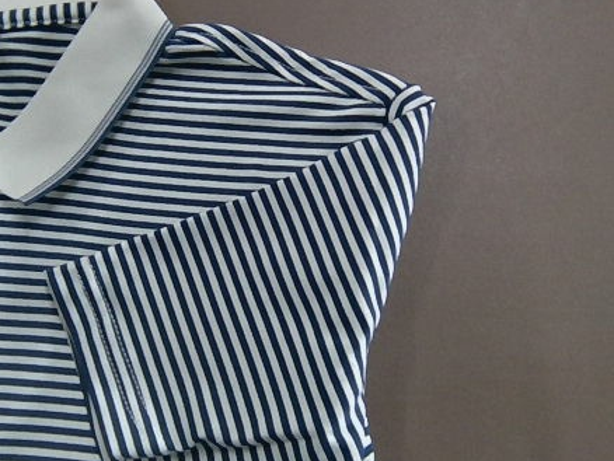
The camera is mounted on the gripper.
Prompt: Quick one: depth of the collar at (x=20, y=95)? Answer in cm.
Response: 30.7 centimetres

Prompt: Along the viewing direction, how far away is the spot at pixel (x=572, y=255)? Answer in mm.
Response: 279 millimetres

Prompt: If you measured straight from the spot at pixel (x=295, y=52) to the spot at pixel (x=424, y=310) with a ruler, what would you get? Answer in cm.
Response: 13.2 centimetres

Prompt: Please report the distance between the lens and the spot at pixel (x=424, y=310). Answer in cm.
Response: 27.6 centimetres

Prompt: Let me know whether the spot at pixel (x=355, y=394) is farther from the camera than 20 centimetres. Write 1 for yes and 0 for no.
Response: 1

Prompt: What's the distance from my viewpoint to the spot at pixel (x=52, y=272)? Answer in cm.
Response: 27.4 centimetres

